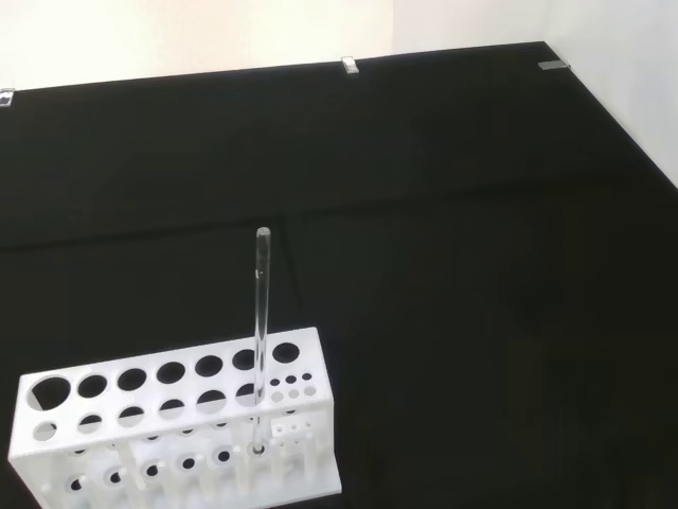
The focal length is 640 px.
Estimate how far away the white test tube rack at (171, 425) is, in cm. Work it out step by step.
Physical size ≈ 22.7 cm
Edges: (11, 464), (333, 408)
Size in pixels = √((333 - 11)² + (464 - 408)²) = 327 px
Depth = focal length × physical size / size in pixels = 640 × 22.7 / 327 = 44.4 cm
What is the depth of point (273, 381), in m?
0.495
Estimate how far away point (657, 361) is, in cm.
62.6
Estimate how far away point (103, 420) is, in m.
0.468
